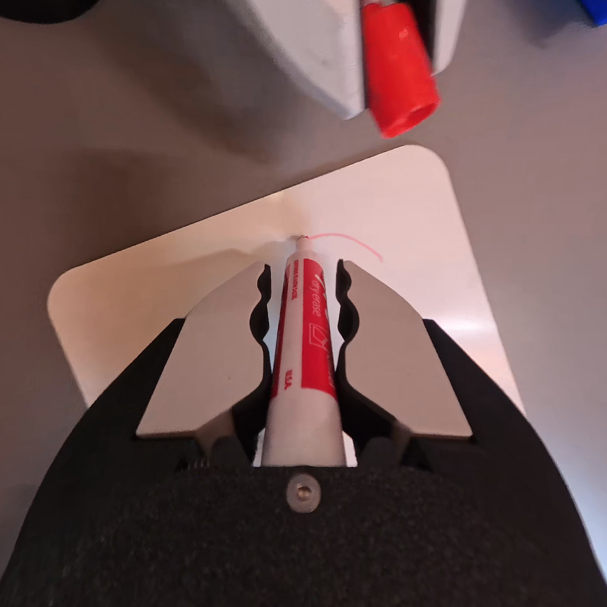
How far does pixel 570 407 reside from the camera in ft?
0.559

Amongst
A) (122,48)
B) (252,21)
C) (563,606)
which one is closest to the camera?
(563,606)

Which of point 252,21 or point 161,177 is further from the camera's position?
point 161,177

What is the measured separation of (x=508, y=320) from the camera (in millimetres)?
165

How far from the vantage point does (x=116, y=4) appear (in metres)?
0.146

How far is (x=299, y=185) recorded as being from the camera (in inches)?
6.13

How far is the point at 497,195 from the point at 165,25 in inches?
7.83

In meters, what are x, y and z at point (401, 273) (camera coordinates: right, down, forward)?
(0.054, -0.017, 0.162)

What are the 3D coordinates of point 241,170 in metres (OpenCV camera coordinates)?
(-0.033, -0.073, 0.156)

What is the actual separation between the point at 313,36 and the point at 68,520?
10.4cm

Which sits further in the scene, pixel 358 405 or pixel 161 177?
pixel 161 177

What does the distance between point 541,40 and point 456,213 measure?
9.8 cm

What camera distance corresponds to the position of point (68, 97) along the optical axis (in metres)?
0.152

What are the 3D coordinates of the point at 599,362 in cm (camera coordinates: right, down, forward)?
(16.5, 3.2, 16.7)

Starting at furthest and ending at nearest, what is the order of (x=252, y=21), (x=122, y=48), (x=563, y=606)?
1. (x=122, y=48)
2. (x=252, y=21)
3. (x=563, y=606)

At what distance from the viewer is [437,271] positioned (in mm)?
161

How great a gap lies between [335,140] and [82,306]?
16.7cm

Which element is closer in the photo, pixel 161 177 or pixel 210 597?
pixel 210 597

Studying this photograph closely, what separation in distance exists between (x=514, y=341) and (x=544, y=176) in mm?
91

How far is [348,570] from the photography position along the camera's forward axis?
0.145ft

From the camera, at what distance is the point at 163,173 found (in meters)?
0.157

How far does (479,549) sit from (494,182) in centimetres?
16.8

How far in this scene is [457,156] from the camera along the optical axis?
0.154 meters
